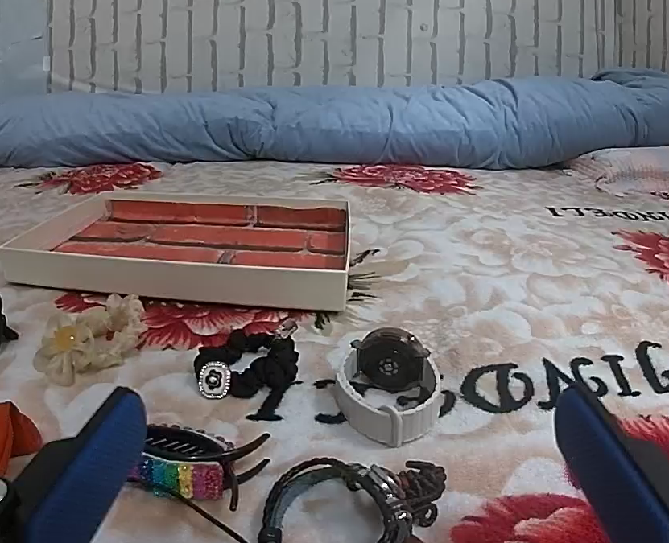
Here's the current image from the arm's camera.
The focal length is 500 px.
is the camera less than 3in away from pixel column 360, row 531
No.
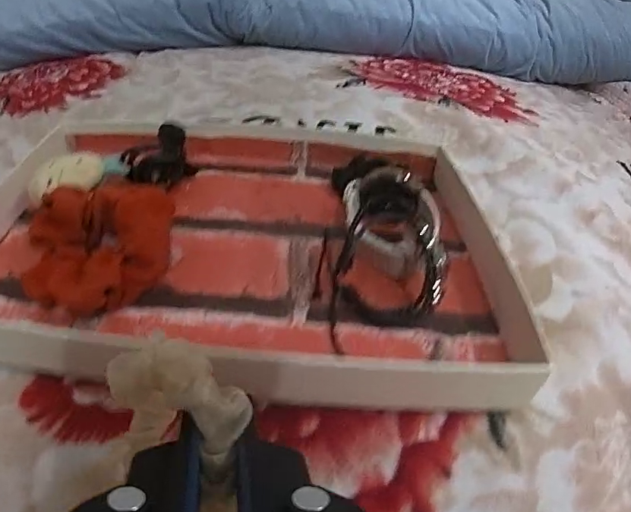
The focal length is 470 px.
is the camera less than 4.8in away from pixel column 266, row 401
No.
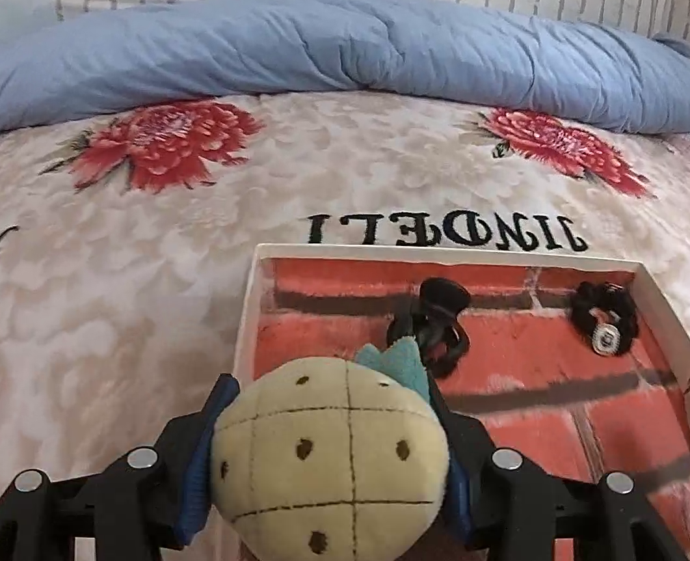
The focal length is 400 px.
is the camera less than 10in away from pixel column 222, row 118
No.
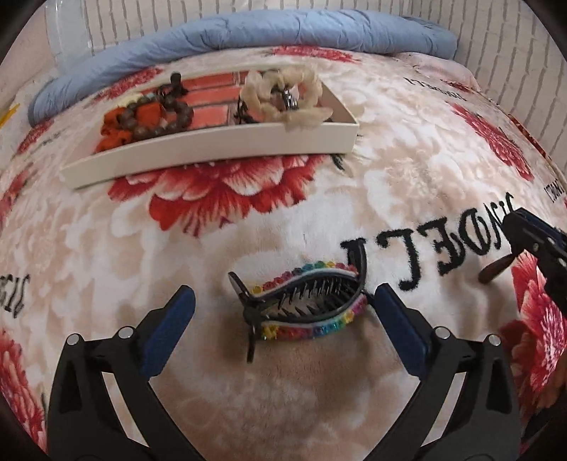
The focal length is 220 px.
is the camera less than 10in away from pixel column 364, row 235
Yes.
